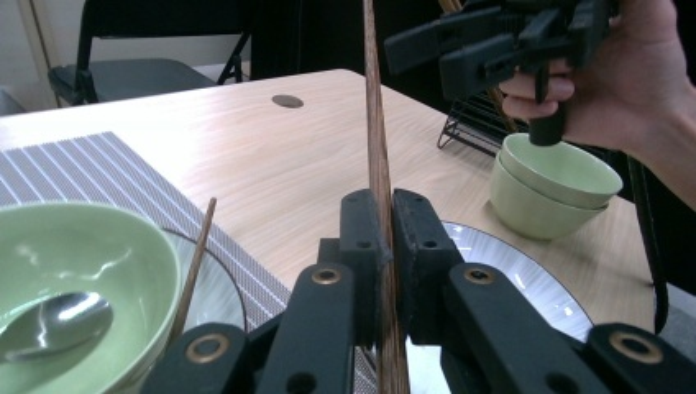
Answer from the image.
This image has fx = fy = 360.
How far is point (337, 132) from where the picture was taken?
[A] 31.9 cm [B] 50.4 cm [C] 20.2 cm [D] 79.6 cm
B
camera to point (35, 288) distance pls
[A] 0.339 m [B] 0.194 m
B
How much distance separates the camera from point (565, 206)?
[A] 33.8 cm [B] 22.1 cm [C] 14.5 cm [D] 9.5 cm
A
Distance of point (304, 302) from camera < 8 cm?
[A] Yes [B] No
A
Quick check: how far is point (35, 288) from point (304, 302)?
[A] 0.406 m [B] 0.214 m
B
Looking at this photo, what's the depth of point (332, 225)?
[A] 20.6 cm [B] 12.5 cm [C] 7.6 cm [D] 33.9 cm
D
